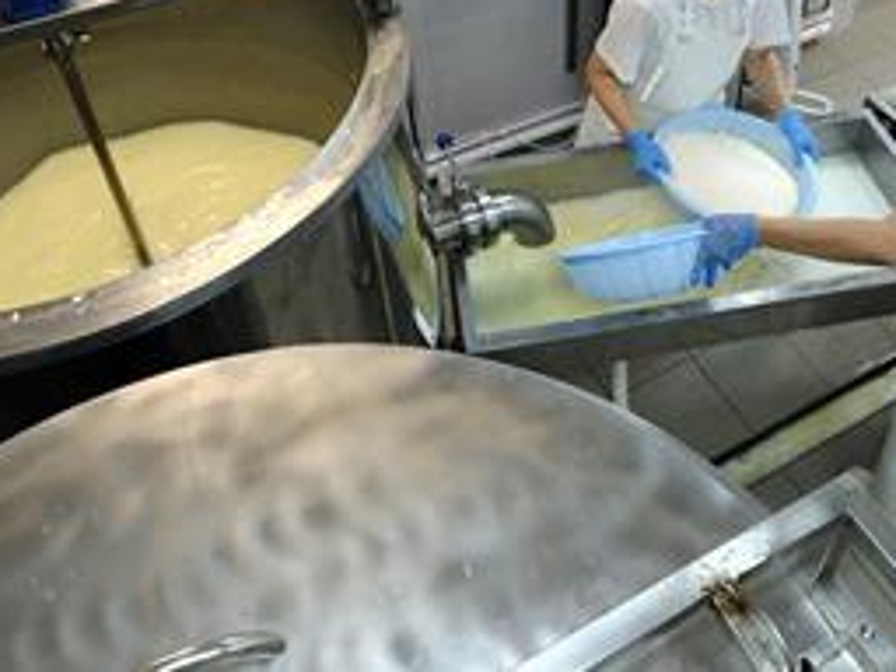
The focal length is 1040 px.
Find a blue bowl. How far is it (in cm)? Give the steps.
Location: (747, 134)
Edges: (652, 131), (813, 169)
Apparent size = √((813 − 652)² + (169 − 131)²) = 165 px
Real size ≈ 35.9 cm
Depth = focal length × real size / apparent size = 1040 × 35.9 / 165 = 226.3 cm
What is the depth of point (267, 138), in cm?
224.0
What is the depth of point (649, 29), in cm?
240.7
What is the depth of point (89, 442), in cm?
109.7
